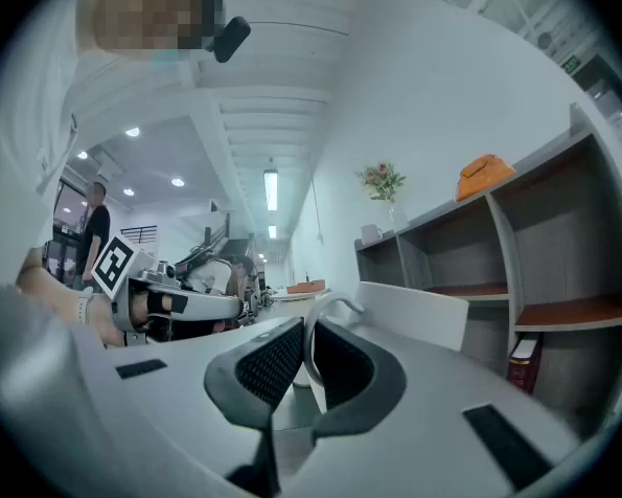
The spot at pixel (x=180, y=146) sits 69 inches from the camera.
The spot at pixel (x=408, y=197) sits 23 inches from the camera.
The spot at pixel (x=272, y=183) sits 93 inches from the camera.
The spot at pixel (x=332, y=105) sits 45 inches from the camera.
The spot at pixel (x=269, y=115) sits 59 inches from the camera.
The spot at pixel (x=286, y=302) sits 48 inches from the camera.
